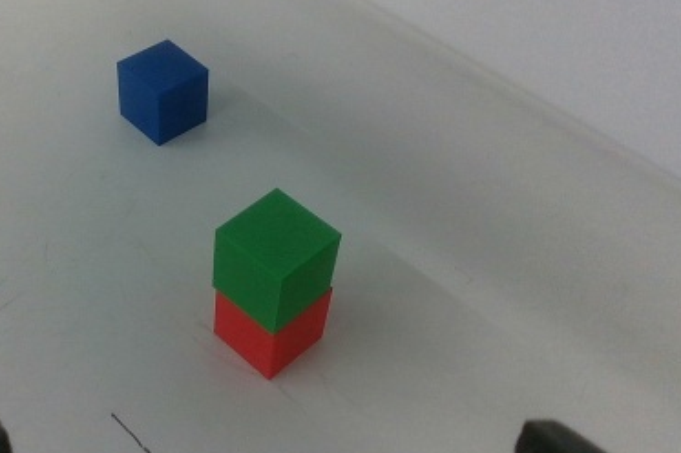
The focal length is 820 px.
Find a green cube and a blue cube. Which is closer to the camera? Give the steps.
Green cube: at (276, 251), depth ≈ 44.8 cm
Blue cube: at (161, 73), depth ≈ 62.7 cm
Depths: 44.8 < 62.7
Closer: green cube
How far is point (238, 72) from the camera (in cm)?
72.1
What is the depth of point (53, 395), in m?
0.503
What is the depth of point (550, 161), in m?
0.668
